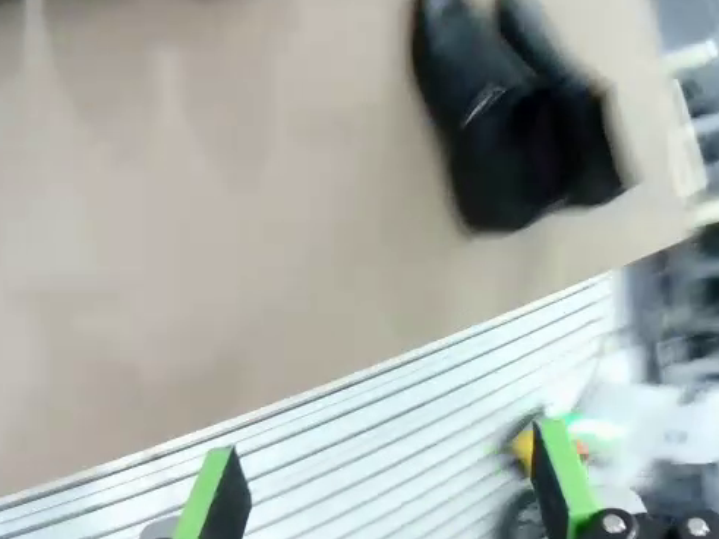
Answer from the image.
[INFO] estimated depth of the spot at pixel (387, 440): 63.7 centimeters.
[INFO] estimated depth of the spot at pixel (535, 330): 77.3 centimeters.
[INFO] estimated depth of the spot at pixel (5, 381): 31.8 centimeters.
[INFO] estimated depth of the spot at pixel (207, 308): 40.0 centimeters.
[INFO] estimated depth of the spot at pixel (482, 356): 71.9 centimeters.
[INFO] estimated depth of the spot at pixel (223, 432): 53.7 centimeters.
